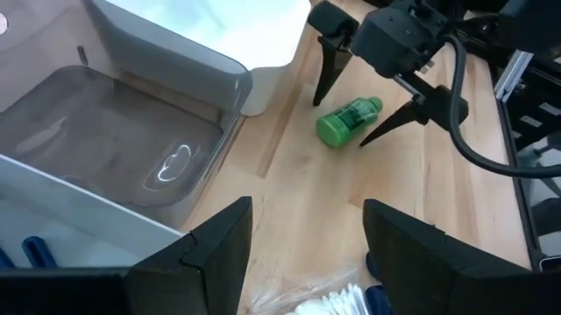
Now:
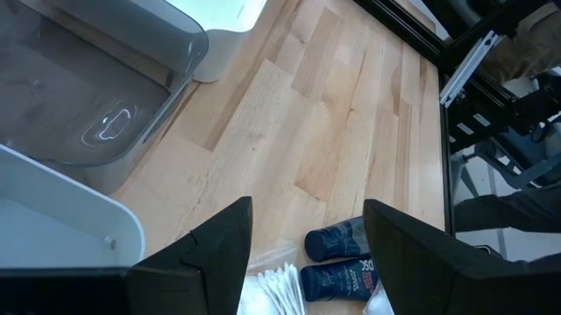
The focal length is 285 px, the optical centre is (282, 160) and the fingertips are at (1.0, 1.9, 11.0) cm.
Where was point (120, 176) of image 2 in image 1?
[186, 210]
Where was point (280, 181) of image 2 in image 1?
[333, 200]
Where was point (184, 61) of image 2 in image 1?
[231, 100]
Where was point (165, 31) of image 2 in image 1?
[213, 76]
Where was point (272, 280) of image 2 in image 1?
[337, 303]
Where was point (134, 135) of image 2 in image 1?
[196, 174]
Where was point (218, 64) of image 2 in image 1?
[263, 98]
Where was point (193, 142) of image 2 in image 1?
[246, 171]
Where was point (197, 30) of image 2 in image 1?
[242, 70]
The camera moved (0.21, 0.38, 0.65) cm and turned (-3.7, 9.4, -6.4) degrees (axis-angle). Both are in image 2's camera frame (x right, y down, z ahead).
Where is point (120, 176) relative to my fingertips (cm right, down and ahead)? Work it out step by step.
In image 1: (186, 210)
Lens distortion: small
With the camera's turn undone = (186, 210) rotated by (3.7, -9.4, 6.4) degrees = (127, 180)
Parallax in x = 127 - 120 = 7 px, too small to triangulate
Depth ~ 19.1 cm
Right of the camera = (x - centre x) * depth / focal length = (120 - 282) * 19.1 / 285 = -10.9 cm
Down from the camera = (y - centre y) * depth / focal length = (176 - 160) * 19.1 / 285 = 1.1 cm
Offset = (right, down, depth) - fingertips = (-10.9, 1.1, 19.1) - (1.0, 1.9, 11.0) = (-11.9, -0.8, 8.1) cm
If I closed now, would that point be between the fingertips? no
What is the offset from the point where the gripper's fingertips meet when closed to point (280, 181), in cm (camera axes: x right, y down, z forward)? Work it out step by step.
In image 1: (333, 200)
Lens distortion: small
With the camera's turn undone = (333, 200) rotated by (3.7, -9.4, 6.4) degrees = (282, 184)
Parallax in y = 184 - 181 = 3 px, too small to triangulate
Depth ~ 29.0 cm
Right of the camera = (x - centre x) * depth / focal length = (280 - 282) * 29.0 / 285 = -0.2 cm
Down from the camera = (y - centre y) * depth / focal length = (181 - 160) * 29.0 / 285 = 2.1 cm
Offset = (right, down, depth) - fingertips = (-0.2, 2.1, 29.0) - (1.0, 1.9, 11.0) = (-1.2, 0.2, 18.0) cm
If I closed now, would that point be between the fingertips? no
